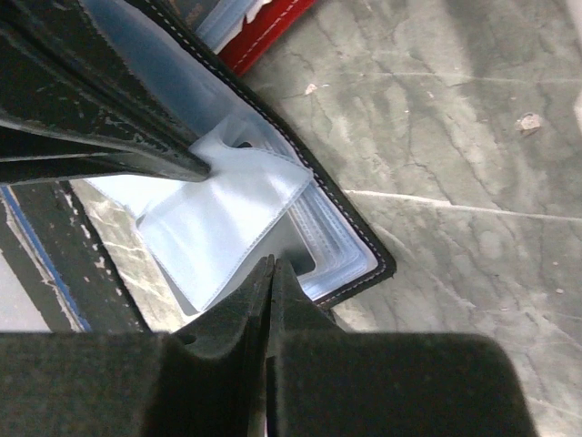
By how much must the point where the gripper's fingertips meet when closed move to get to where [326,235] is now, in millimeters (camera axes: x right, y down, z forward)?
(19, -12, -2)

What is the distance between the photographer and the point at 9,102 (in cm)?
8.1

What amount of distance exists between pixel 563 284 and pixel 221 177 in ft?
0.401

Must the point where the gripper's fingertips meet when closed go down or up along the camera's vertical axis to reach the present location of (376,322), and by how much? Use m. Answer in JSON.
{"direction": "down", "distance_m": 0.026}

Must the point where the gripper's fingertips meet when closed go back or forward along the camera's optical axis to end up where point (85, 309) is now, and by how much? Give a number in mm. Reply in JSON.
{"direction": "forward", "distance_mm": 129}

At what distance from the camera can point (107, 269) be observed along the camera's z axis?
0.805ft

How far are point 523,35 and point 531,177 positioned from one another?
0.132 feet

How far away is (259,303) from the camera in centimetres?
9.6

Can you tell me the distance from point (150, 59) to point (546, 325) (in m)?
0.167

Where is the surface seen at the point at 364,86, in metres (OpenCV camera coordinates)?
(0.024, -0.043, 0.128)

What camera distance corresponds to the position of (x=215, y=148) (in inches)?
5.50

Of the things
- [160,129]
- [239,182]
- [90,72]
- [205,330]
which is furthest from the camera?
[239,182]

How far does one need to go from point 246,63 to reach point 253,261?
7.4cm

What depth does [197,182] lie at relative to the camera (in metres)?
0.156

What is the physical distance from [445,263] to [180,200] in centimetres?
10.9

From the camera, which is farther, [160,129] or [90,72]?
[160,129]

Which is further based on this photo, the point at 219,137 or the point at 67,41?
the point at 219,137

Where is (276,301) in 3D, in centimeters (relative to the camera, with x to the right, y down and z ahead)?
(-0.3, 2.0, 9.7)

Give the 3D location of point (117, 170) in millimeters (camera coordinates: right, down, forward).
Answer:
(-63, -17, 143)

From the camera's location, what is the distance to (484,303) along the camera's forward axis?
14.1 cm

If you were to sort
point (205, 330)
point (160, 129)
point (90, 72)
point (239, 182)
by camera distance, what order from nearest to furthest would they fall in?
point (205, 330)
point (90, 72)
point (160, 129)
point (239, 182)

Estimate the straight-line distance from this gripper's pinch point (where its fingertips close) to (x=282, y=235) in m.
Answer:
0.012

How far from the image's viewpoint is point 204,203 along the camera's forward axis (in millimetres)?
161

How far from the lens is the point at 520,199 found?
122mm

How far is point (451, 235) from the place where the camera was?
136 mm

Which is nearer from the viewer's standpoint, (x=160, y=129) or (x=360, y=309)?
(x=160, y=129)
